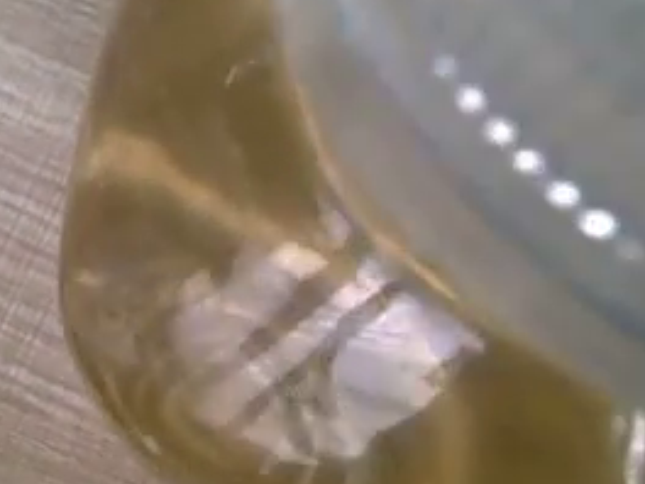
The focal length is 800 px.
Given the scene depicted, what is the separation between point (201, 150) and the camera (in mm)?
186

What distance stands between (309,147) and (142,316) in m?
0.056

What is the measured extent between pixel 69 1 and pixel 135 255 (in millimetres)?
71

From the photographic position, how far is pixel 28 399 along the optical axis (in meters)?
0.174

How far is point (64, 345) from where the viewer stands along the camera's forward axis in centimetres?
17.8

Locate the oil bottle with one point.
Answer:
(502, 299)

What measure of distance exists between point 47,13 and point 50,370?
91 millimetres

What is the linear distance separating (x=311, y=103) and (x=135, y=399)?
3.24 inches

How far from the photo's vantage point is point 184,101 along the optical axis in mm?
190

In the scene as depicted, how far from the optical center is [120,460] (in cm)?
17.5

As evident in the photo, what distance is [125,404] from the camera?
17.5 cm

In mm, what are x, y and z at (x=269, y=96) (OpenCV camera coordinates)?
(-13, -35, 193)

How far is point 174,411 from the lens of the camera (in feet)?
0.574

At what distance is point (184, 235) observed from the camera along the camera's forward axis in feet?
0.591

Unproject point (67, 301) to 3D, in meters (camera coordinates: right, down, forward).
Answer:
(-0.059, 0.014, 0.179)
